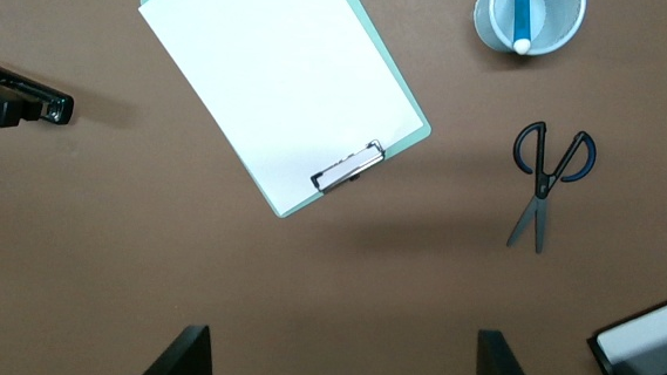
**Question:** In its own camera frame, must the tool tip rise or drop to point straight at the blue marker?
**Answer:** up

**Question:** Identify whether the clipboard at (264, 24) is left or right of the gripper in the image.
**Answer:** left

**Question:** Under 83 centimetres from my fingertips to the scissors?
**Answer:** Yes

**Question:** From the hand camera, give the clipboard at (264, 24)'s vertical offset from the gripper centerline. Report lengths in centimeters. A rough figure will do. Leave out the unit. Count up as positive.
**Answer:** 19

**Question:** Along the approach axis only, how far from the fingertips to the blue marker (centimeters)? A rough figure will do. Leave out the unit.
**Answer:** 31

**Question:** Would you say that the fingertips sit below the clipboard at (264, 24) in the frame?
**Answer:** Yes

